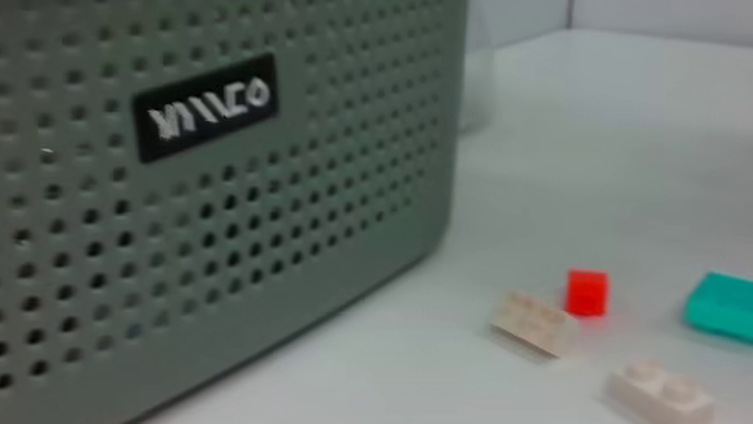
If this image were displayed mirrored, would the pale block near 530,320 show up on the right or left half? Left
If you ran np.flipud on the photo, which side would the pale block near 530,320 appear on, right or left? Right
To find the red block near 587,286 in a copy of this photo flipped top-to-bottom, should you look on the right or left? Right
